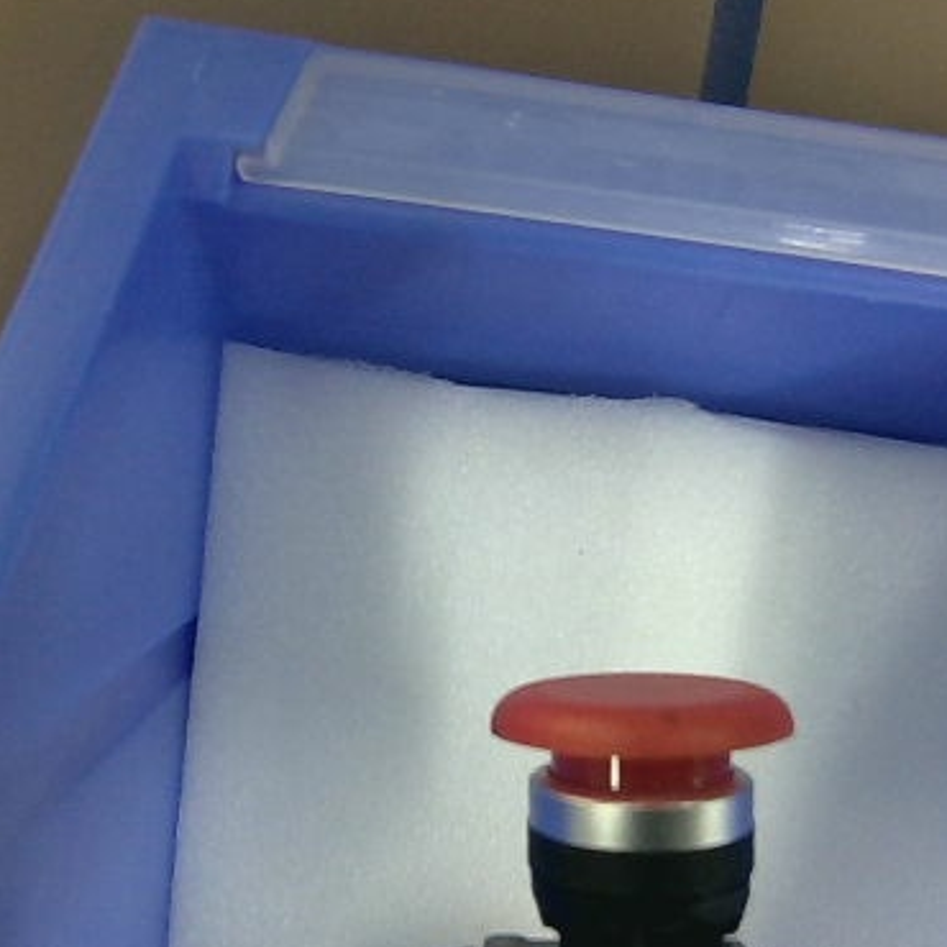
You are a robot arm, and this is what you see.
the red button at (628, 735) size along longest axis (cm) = 3.9
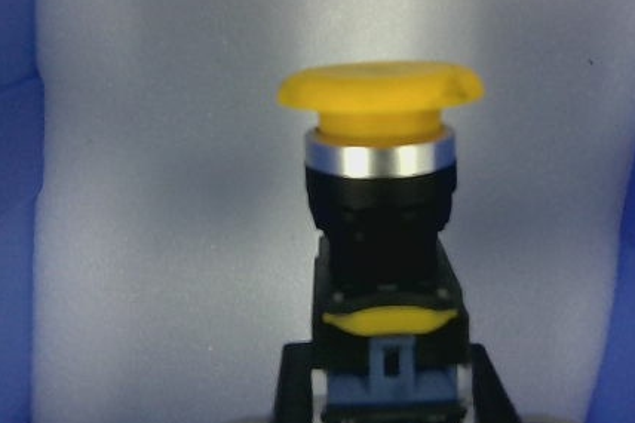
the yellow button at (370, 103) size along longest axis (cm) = 3.6
